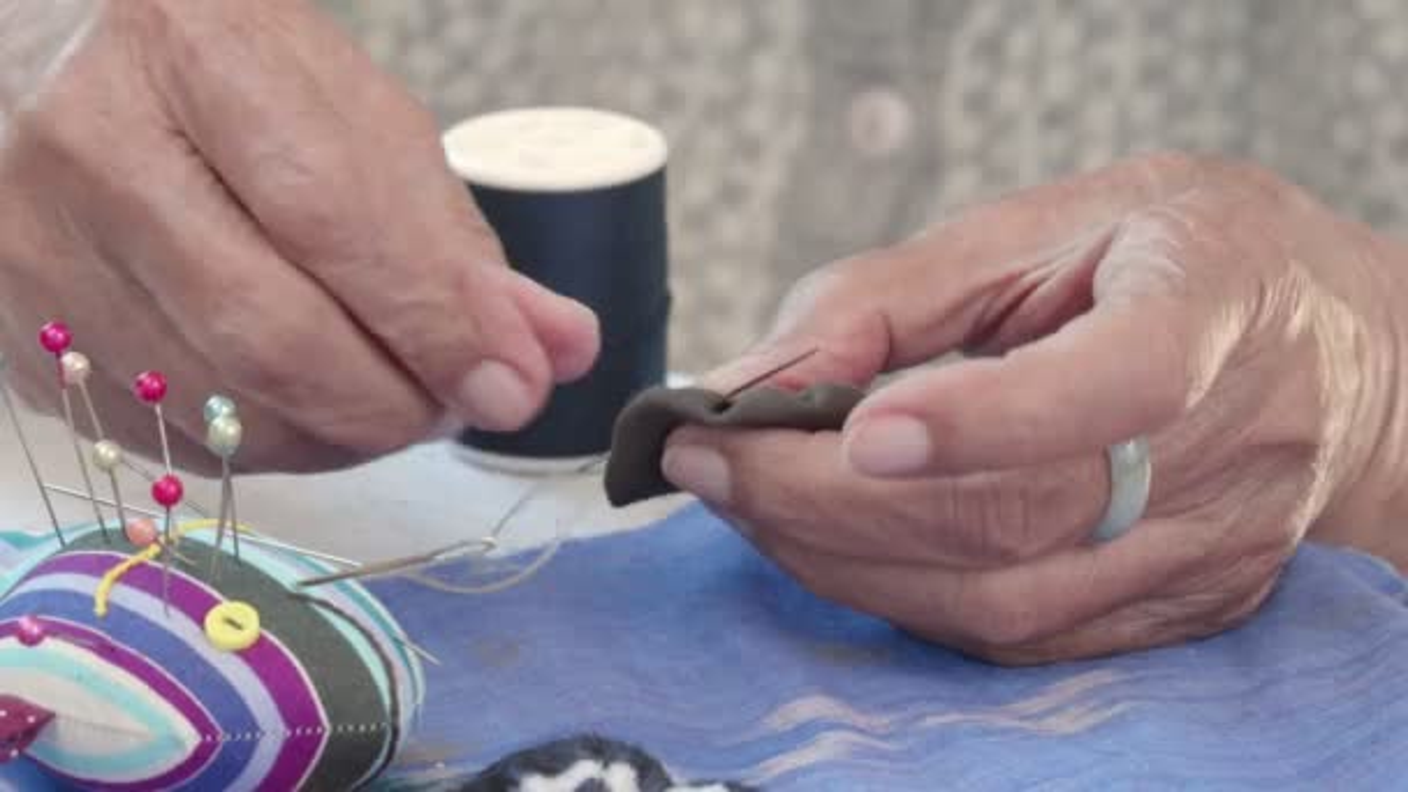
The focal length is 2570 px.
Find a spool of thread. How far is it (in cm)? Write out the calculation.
Pixel: (580, 255)
Opposite edges: (561, 107), (594, 455)
Span in the image = sqrt((594 - 561)**2 + (455 - 107)**2) = 350 px
True span ~ 6.6 cm
Depth = focal length * true span / span in the image = 2570 * 6.6 / 350 = 48.5 cm
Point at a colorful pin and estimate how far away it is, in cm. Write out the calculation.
Pixel: (167, 480)
Opposite edges: (154, 371), (170, 610)
Span in the image = sqrt((170 - 154)**2 + (610 - 371)**2) = 240 px
True span ~ 3.2 cm
Depth = focal length * true span / span in the image = 2570 * 3.2 / 240 = 34.3 cm
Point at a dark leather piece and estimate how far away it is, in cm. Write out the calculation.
Pixel: (709, 413)
Opposite edges: (610, 457), (864, 392)
Span in the image = sqrt((864 - 610)**2 + (457 - 392)**2) = 262 px
True span ~ 4.1 cm
Depth = focal length * true span / span in the image = 2570 * 4.1 / 262 = 40.2 cm
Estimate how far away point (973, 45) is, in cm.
57.8
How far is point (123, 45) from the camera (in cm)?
38.6
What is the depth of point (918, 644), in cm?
41.1
